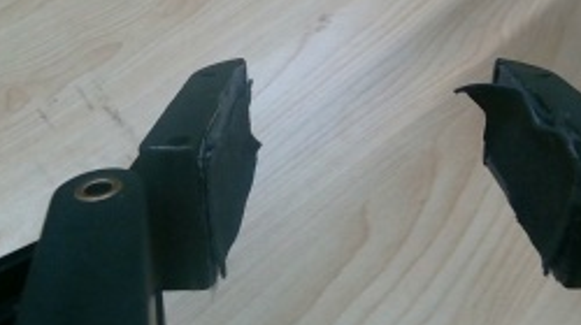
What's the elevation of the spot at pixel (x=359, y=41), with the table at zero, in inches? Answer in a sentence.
It's 0.0 inches up.

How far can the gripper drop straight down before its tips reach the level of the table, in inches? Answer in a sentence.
The tips are 5.4 inches up.

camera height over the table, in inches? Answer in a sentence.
It's 9.1 inches up.

